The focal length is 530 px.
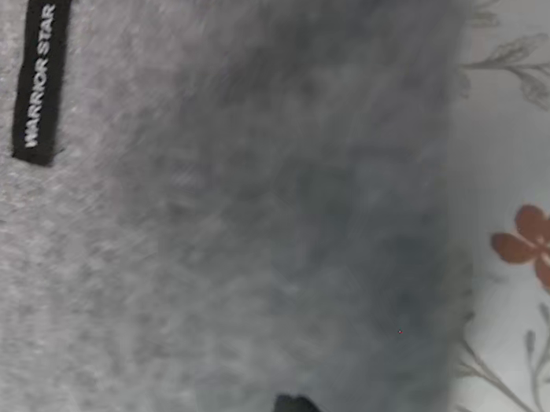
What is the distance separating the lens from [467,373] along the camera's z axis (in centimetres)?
16.4

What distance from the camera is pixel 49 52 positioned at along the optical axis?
0.521ft

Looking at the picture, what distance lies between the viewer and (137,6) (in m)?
0.153

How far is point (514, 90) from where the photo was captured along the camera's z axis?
15.2cm

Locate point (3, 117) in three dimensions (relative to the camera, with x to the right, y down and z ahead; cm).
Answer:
(-9.2, -2.7, 16.4)

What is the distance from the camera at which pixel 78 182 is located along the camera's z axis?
15.5 cm

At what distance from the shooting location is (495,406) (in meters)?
0.164

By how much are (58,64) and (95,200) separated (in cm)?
4.4

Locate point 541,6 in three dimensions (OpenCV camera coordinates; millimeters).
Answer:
(63, -47, 148)

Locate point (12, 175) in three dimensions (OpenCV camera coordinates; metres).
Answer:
(-0.087, -0.008, 0.162)

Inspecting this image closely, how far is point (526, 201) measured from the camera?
0.155 metres

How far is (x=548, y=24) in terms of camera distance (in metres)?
0.148

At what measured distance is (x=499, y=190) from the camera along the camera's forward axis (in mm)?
156

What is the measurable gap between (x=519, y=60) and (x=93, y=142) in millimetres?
115
